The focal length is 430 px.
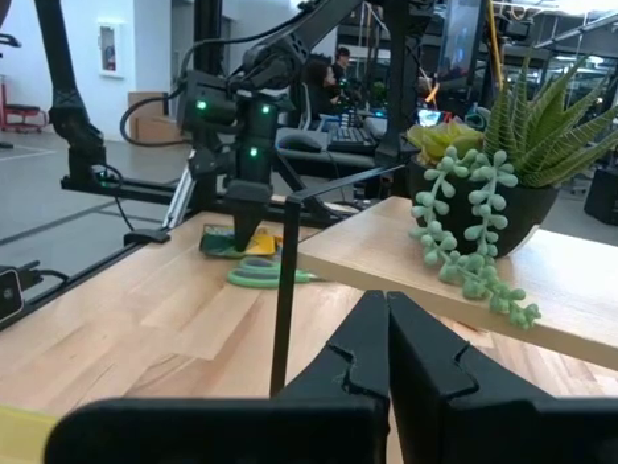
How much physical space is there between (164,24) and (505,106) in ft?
19.965

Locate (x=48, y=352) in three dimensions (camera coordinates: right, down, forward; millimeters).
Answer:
(-224, 104, 390)

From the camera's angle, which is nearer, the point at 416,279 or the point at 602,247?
the point at 416,279

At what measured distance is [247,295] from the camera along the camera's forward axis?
20.84 inches

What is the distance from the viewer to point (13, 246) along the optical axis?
2614 mm

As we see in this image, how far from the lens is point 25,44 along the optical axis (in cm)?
472.2

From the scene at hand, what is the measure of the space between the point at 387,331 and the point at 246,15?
18.613ft

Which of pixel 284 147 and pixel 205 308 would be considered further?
pixel 284 147

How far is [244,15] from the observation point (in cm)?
509.9

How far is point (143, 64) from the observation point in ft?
17.646

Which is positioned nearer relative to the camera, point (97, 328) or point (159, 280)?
point (97, 328)

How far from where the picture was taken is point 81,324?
0.434 meters

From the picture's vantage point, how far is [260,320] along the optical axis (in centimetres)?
47.4

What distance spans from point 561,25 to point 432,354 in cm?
625.2

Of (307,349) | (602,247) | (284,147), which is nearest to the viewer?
(602,247)

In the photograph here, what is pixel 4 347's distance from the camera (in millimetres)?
391

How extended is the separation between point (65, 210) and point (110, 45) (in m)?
2.851

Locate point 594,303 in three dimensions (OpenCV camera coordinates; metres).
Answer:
(0.166, 0.042, 0.234)

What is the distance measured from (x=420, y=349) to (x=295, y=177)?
72.3cm

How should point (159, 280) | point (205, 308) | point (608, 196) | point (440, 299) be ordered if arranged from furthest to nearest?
point (608, 196) > point (159, 280) > point (205, 308) > point (440, 299)

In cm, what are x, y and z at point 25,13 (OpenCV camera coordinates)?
(-286.1, -221.6, 464.1)

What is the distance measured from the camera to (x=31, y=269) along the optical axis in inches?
18.22

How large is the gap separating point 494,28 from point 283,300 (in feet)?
4.148
